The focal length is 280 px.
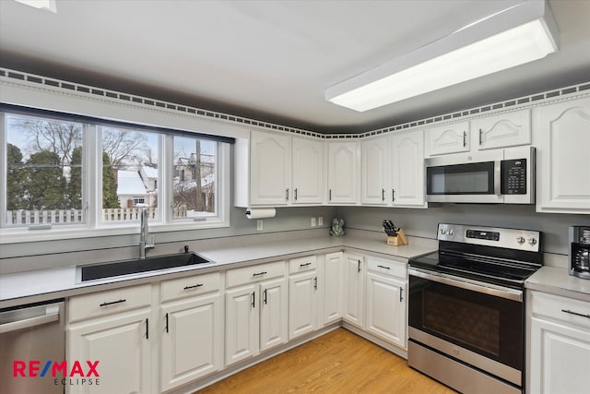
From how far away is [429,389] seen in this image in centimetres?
204

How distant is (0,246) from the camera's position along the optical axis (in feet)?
5.77

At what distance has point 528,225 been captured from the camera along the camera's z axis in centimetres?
221

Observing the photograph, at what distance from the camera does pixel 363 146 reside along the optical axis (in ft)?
10.1

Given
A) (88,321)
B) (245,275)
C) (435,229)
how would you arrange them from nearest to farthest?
(88,321), (245,275), (435,229)

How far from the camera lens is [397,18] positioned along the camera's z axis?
1.29m

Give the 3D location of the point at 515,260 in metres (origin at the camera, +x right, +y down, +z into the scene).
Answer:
(1.76, 0.51, 2.20)

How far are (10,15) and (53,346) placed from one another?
1643mm

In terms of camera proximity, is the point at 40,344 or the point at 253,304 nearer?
the point at 40,344

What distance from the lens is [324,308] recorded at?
276cm

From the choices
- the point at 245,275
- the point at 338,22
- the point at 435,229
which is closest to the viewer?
the point at 338,22

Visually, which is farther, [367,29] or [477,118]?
[477,118]

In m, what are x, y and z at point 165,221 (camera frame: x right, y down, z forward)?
(-1.14, 0.22, 2.44)

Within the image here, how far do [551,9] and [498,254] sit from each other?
1.78 meters

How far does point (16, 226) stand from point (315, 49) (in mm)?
2246

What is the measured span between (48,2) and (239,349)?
90.0 inches

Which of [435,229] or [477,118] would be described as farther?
[435,229]

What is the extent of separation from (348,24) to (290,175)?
1.71m

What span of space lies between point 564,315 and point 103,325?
8.86ft

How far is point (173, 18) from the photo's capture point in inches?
51.6

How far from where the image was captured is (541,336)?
1.69m

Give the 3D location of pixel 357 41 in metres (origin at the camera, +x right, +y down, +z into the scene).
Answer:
(0.33, -0.84, 1.48)

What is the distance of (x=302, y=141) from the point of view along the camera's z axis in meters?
3.01
